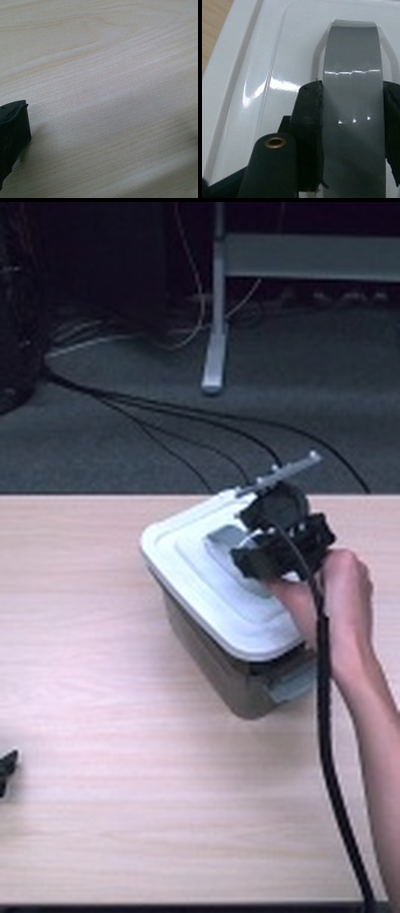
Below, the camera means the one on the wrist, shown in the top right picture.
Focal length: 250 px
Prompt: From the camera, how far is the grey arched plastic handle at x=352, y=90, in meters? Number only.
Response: 0.096

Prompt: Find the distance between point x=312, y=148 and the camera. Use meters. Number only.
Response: 0.076

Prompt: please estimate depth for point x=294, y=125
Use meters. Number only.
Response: 0.075

